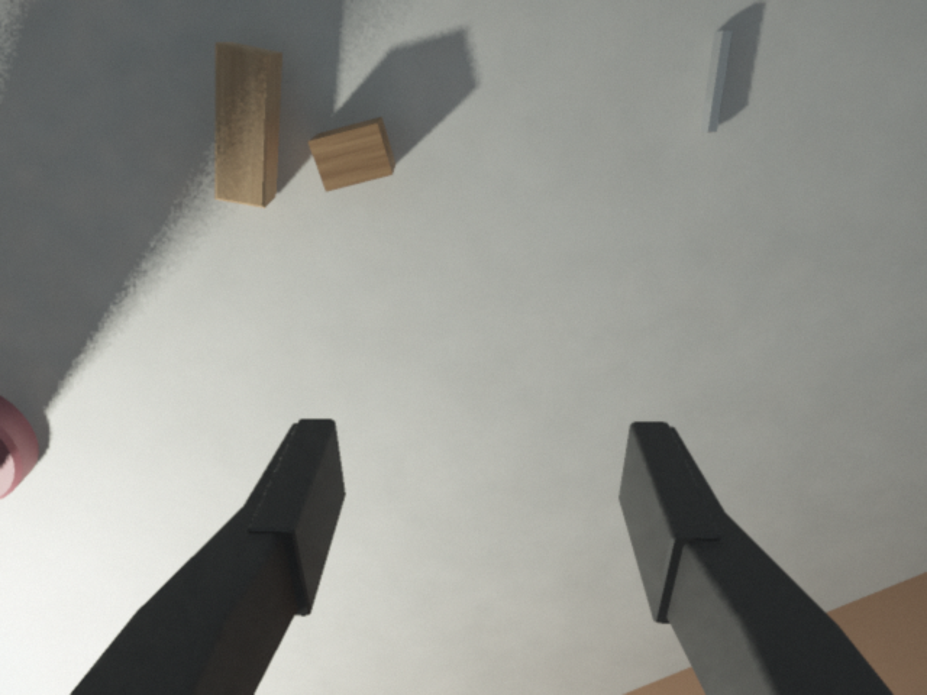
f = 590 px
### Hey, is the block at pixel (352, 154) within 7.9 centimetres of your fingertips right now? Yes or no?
No

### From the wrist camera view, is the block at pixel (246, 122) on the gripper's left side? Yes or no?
Yes

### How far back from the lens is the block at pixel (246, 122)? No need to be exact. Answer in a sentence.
The camera sees the block at pixel (246, 122) at a depth of 27 centimetres.

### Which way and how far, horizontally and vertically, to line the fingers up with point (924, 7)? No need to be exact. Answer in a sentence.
In the plane normal to the approach direction, the tool must move to align with point (924, 7) by 21 centimetres right and 10 centimetres up.

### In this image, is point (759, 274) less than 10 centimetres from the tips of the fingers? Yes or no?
No

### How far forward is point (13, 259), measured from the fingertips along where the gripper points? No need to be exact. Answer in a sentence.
The forward distance from the fingertips along the tool axis to point (13, 259) is 19 centimetres.

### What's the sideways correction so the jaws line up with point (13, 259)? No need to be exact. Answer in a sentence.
Relative to the jaws, the side-to-side position of point (13, 259) is 26 centimetres left.

